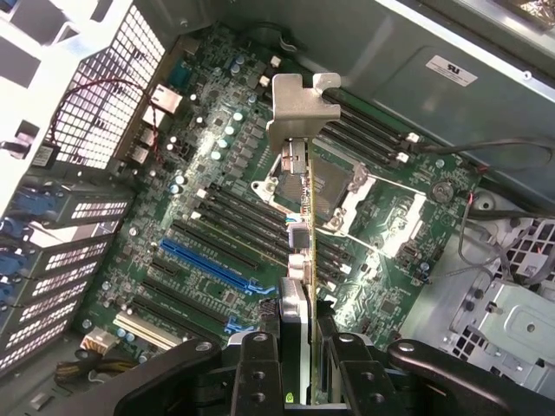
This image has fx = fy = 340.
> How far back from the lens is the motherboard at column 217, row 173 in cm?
around 32 centimetres
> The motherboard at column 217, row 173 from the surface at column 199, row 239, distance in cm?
around 6 centimetres
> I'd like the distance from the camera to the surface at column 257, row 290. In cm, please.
around 32 centimetres
